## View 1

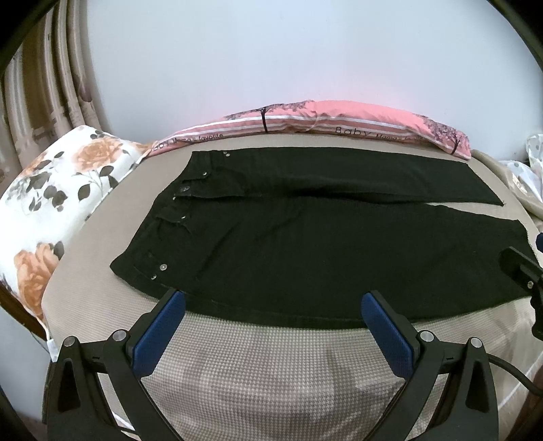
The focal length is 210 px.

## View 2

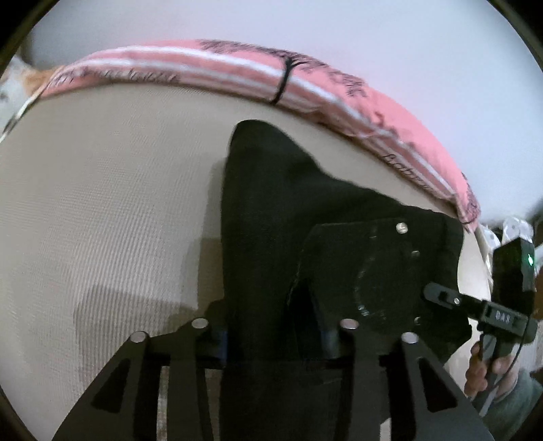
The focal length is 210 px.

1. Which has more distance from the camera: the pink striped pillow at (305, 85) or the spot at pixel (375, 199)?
pink striped pillow at (305, 85)
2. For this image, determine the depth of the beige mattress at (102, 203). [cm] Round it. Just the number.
12
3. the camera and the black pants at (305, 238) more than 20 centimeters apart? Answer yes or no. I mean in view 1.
yes
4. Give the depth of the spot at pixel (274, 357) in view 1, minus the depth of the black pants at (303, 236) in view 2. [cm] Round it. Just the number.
3
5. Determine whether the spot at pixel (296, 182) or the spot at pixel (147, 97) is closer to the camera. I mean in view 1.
spot at pixel (296, 182)
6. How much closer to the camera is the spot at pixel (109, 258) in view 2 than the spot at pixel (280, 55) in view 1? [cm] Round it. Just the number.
39
